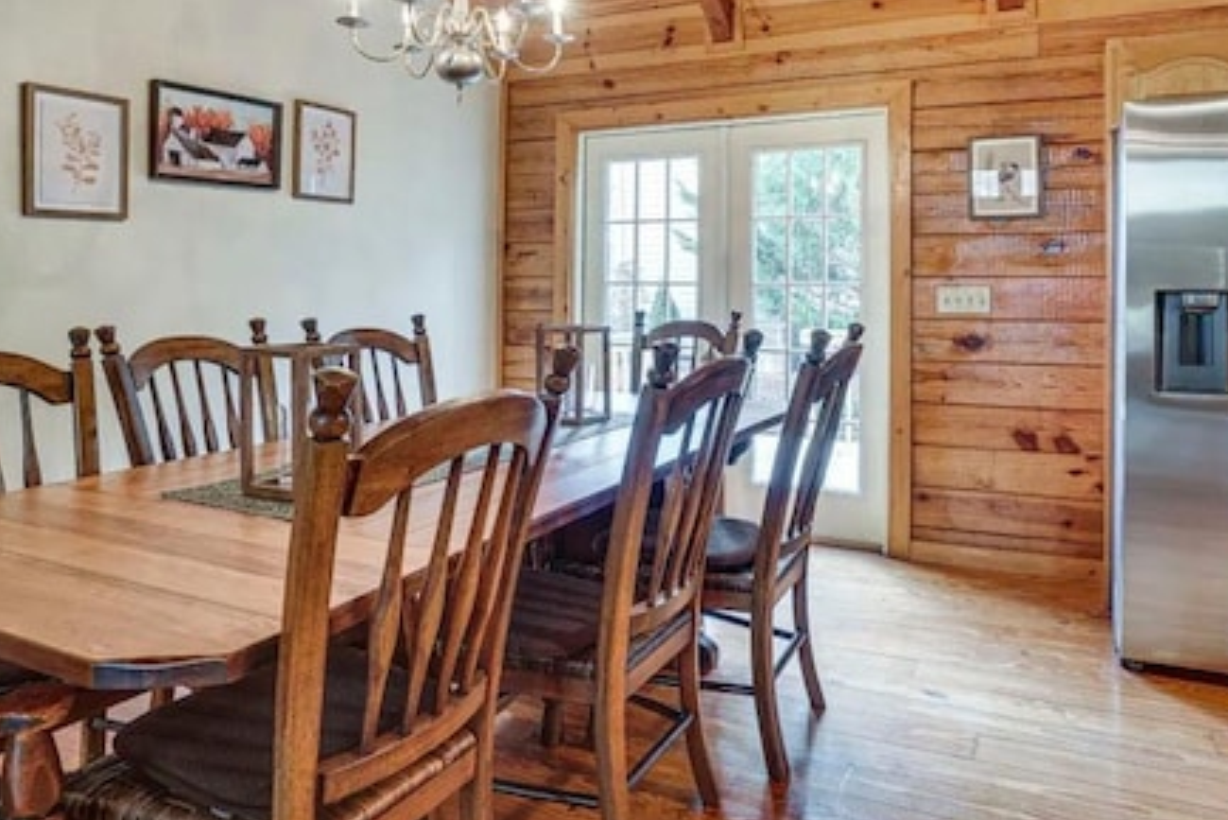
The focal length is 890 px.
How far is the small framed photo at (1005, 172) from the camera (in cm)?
354.1
